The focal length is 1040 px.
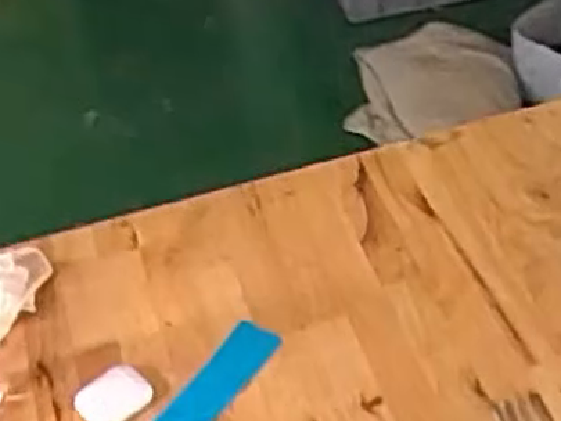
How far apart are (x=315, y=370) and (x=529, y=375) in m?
0.166

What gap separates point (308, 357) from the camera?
819 millimetres

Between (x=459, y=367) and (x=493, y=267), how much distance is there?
0.353 ft

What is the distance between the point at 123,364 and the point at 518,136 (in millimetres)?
459

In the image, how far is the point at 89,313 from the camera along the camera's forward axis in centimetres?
88.3

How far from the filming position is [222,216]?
945 mm

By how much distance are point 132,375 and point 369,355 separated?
7.27 inches

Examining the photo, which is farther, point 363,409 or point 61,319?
point 61,319

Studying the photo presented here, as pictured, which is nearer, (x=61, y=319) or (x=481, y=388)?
(x=481, y=388)

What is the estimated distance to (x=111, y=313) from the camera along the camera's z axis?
0.882 metres

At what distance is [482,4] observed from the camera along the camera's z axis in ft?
8.961

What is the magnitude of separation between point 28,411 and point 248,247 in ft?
0.775

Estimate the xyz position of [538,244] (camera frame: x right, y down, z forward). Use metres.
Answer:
(0.223, 0.029, 0.894)

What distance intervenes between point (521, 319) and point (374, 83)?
67.52 inches

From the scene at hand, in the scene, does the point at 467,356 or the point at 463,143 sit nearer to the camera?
the point at 467,356

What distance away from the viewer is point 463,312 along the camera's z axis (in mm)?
832

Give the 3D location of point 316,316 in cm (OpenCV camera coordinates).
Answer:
(3.0, 8.7, 84.9)

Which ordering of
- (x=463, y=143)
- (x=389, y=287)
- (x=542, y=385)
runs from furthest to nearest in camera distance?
(x=463, y=143) → (x=389, y=287) → (x=542, y=385)

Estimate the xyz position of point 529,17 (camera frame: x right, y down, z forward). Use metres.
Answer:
(0.645, -0.497, 2.718)

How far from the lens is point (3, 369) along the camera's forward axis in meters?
0.858

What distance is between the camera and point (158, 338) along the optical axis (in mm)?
844

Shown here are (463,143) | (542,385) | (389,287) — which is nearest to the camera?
(542,385)

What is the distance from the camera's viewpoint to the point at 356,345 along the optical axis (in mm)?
817
